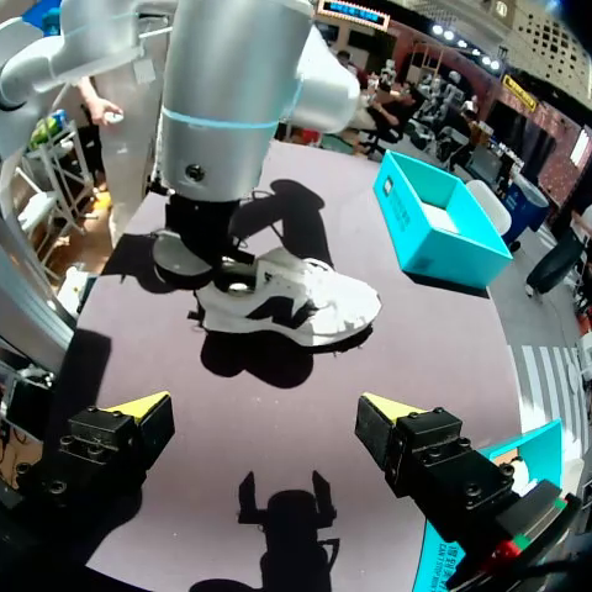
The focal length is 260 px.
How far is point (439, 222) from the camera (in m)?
0.667
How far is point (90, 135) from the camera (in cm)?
155.6
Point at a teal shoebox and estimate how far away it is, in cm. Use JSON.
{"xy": [444, 237], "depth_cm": 42.7}
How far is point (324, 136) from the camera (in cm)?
190.9
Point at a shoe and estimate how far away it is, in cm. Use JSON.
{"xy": [294, 296], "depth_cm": 35.7}
